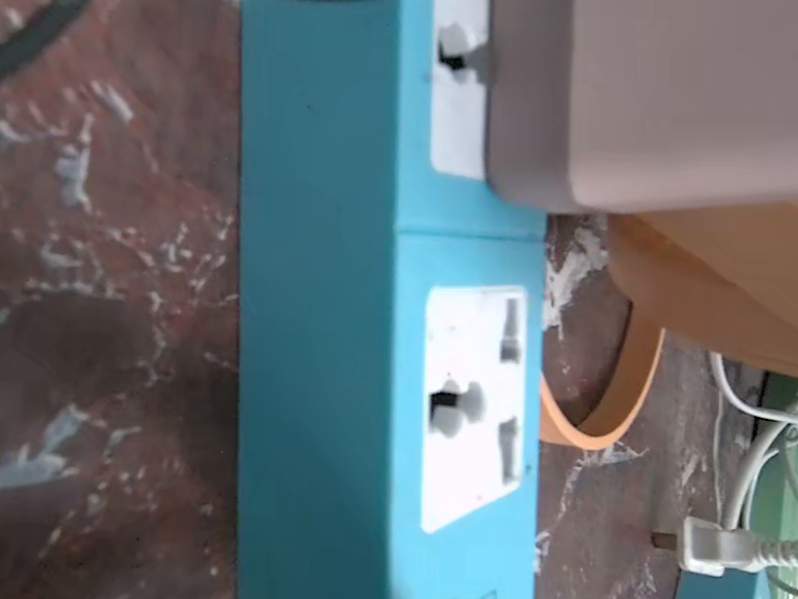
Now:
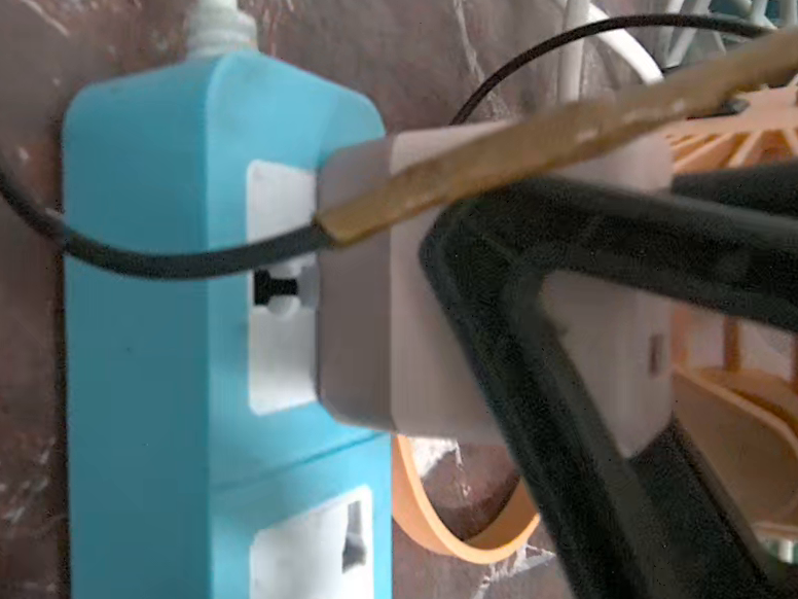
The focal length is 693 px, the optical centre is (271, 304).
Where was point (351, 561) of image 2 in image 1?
[506, 356]
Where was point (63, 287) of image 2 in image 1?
[241, 69]
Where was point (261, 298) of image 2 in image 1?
[453, 63]
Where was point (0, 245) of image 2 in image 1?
[189, 12]
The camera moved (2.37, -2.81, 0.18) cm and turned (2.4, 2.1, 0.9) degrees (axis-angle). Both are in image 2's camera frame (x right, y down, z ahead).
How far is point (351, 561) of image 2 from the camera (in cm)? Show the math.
In image 1: (506, 356)
Lens distortion: small, but non-square pixels can throw off triangulation
Estimated depth ≈ 11.9 cm
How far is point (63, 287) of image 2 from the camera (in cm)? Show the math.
In image 1: (241, 69)
Lens distortion: small, but non-square pixels can throw off triangulation
Estimated depth ≈ 11.1 cm
